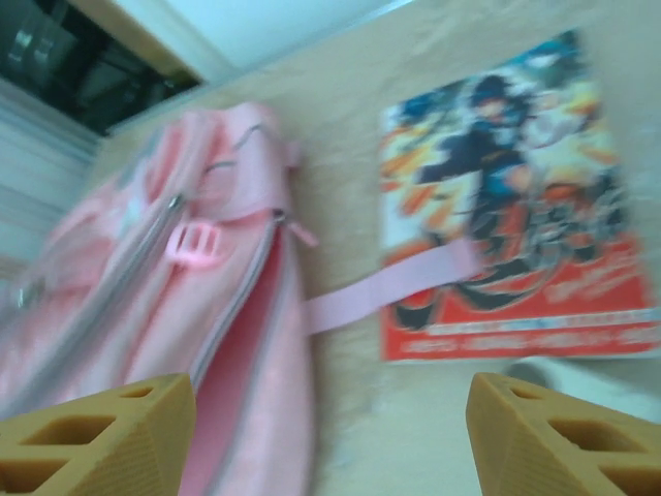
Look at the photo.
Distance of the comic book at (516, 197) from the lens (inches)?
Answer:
About 10 in
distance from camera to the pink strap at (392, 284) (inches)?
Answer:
About 11 in
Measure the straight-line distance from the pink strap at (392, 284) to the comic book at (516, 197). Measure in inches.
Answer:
About 4 in
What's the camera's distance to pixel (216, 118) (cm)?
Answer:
About 40 cm
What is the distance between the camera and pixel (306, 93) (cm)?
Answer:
About 43 cm
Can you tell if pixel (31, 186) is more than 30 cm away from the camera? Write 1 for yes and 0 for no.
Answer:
1
